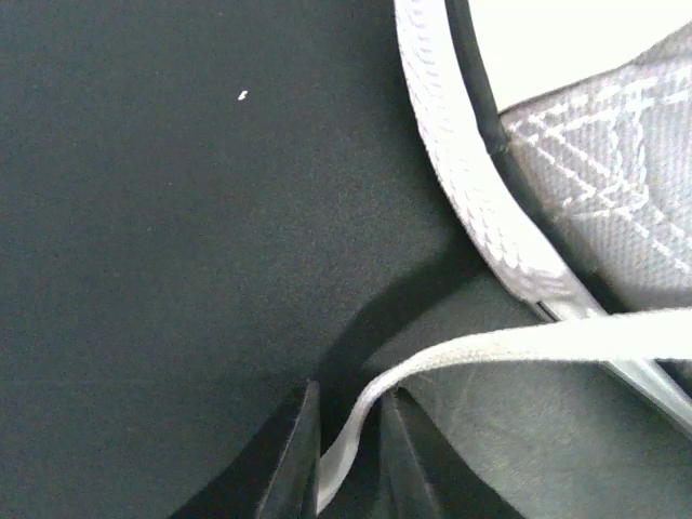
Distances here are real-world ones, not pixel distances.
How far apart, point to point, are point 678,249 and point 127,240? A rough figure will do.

Around 109 millimetres

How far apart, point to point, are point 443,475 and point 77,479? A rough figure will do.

Around 88 millimetres

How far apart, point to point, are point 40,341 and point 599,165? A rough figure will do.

Around 121 millimetres

